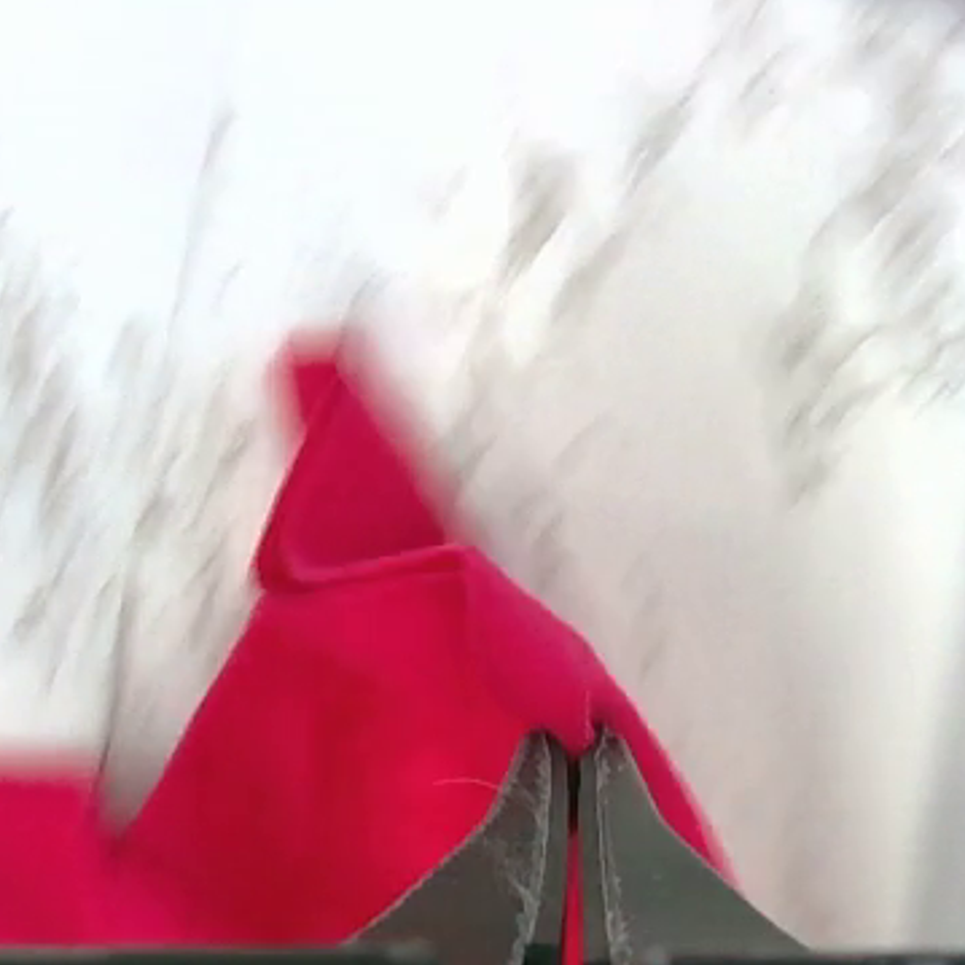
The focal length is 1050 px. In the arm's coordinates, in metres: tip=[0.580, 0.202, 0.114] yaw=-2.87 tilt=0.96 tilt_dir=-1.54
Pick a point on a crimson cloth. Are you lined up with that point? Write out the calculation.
Crimson cloth: at (345, 751)
Where the gripper would land, going straight down: (463, 731)
Offset right in the image ≈ -0.023 m
Offset up in the image ≈ -0.004 m
Image right, in the arm's axes = (cos(yaw), sin(yaw)) = (cos(-2.87), sin(-2.87)) = (-0.963, -0.268)
Image up, in the arm's axes = (-sin(yaw), cos(yaw)) = (0.268, -0.963)
Move = offset right * image right + offset up * image up = -0.023 * (-0.963, -0.268) + (-0.004) * (0.268, -0.963) = (0.021, 0.010) m
Goal = tip + move = (0.580, 0.202) + (0.021, 0.010) = (0.601, 0.212) m
Distance to move = sqrt(0.021^2 + 0.010^2) = 0.023 m
Lined up (within 0.02 m)? 0.023 >= 0.02, so no
